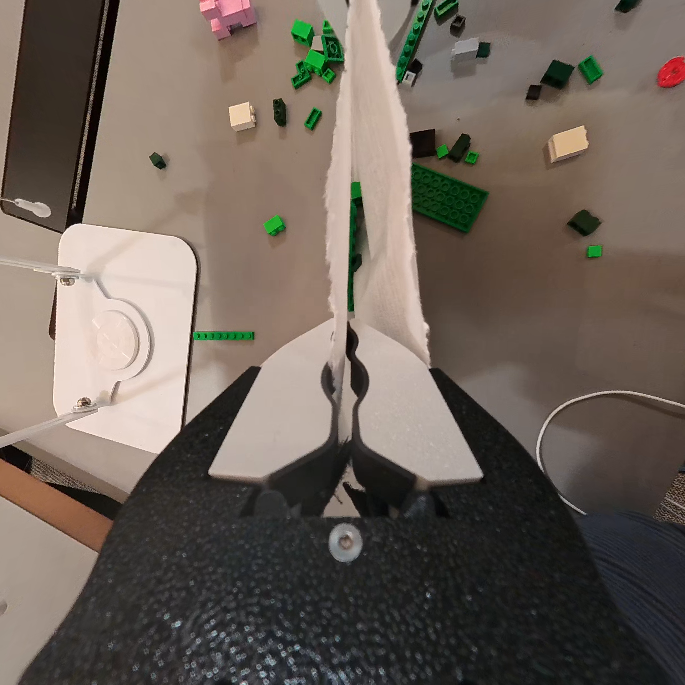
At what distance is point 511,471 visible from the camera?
65mm

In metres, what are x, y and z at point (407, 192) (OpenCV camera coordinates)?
(0.023, -0.052, 0.099)

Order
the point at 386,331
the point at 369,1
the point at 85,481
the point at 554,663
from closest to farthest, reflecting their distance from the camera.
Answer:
the point at 554,663
the point at 369,1
the point at 386,331
the point at 85,481

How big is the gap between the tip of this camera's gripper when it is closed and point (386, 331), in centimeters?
2.2

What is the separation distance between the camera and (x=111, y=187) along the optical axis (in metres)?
0.293

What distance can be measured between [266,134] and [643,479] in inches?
16.45

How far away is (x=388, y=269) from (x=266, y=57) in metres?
0.266

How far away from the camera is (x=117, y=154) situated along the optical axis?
288mm

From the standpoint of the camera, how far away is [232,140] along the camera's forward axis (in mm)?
263

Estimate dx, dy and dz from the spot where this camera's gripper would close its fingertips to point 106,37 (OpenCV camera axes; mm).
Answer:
(-232, -290, 138)

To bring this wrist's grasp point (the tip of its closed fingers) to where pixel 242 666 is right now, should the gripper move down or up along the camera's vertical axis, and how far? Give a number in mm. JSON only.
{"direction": "down", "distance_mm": 52}

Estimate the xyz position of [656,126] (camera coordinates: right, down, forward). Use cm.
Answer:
(21.8, -14.9, 19.9)

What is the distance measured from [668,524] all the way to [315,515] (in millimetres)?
252

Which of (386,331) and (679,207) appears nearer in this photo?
(386,331)

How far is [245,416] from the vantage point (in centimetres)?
7.8

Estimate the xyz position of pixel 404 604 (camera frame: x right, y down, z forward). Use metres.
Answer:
(0.009, 0.039, 0.043)

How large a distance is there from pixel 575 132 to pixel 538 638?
0.285 m

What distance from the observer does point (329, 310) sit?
259 millimetres

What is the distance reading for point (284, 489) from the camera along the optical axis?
66mm

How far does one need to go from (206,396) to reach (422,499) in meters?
0.283

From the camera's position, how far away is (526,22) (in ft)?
0.685

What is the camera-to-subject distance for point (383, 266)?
127 millimetres

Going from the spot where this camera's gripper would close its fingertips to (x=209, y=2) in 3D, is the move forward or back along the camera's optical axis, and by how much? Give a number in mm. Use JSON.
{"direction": "forward", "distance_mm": 87}

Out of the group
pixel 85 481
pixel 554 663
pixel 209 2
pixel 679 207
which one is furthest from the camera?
pixel 85 481

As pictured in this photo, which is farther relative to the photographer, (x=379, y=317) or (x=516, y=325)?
(x=516, y=325)

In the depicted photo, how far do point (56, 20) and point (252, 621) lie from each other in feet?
1.692

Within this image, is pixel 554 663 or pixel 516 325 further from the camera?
pixel 516 325
